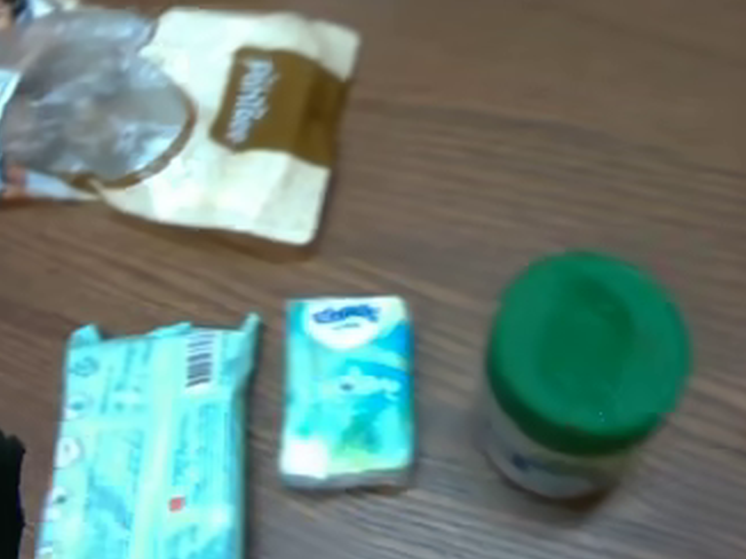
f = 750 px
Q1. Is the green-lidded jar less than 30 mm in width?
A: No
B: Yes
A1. A

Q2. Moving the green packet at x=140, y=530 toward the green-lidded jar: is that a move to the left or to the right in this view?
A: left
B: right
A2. B

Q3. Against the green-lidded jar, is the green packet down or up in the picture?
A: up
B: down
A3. B

